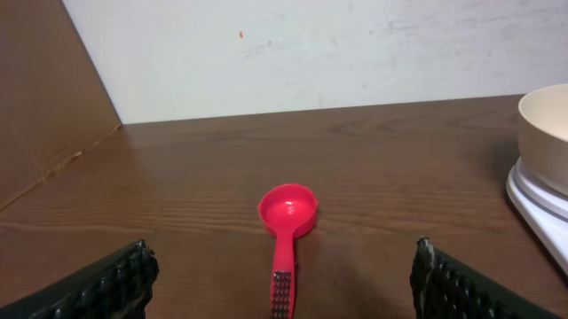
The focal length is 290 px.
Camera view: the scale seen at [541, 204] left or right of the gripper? Right.
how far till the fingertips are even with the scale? 15.2 cm.
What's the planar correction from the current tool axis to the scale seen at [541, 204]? Right: 24.0 cm and down: 8.3 cm.
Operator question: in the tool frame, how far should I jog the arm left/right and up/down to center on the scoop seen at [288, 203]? Right: 0.4 cm and down: 13.0 cm.
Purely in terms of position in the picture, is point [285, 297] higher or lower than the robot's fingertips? Lower.
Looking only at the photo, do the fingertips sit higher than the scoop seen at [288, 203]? No.
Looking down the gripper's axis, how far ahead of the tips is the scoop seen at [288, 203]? 22.2 cm.
